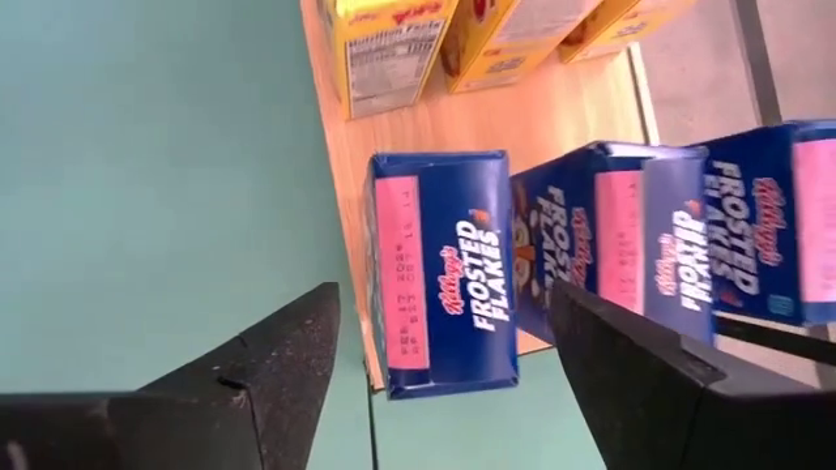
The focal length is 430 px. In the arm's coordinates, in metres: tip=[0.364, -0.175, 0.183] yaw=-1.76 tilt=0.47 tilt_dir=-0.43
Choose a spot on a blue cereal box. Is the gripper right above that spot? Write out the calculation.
Blue cereal box: pixel (771, 163)
Going straight down, the gripper lands at: (448, 301)
Gap right in the image ≈ 0.120 m
Gap up in the image ≈ 0.047 m
Image right, in the arm's axes = (cos(yaw), sin(yaw)) = (cos(-1.76), sin(-1.76)) = (-0.188, -0.982)
Image up, in the arm's axes = (-sin(yaw), cos(yaw)) = (0.982, -0.188)
Move = gap right × image right + gap up × image up = 0.120 × (-0.188, -0.982) + 0.047 × (0.982, -0.188) = (0.024, -0.127) m
New position = tip + move = (0.364, -0.175) + (0.024, -0.127) = (0.388, -0.302) m
Distance to move = √(0.024² + (-0.127)²) = 0.129 m
Lined up (within 0.02 m)? 0.129 ≥ 0.02, so no
